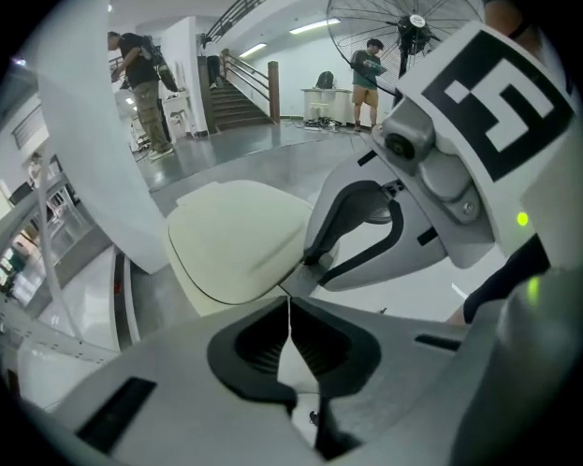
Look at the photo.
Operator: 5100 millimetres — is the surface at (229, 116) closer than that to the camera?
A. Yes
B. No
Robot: A.
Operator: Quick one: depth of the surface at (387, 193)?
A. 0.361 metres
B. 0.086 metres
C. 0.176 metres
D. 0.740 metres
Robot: B.
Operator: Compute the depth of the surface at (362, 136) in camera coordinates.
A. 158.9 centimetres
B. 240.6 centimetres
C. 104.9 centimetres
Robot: A.
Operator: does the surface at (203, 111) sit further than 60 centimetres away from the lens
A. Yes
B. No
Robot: A.
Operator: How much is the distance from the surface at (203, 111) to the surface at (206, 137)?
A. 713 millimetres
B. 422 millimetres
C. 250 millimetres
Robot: B.
